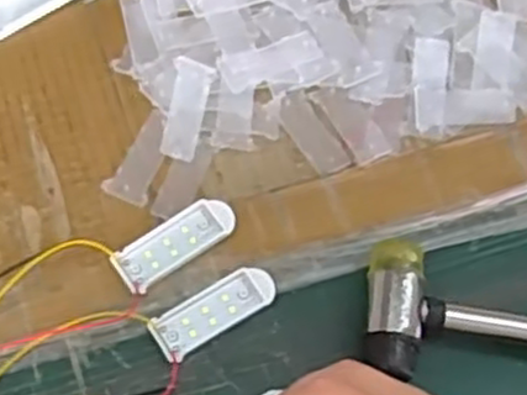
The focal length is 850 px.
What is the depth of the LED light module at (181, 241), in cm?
38.3
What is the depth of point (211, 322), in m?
0.373
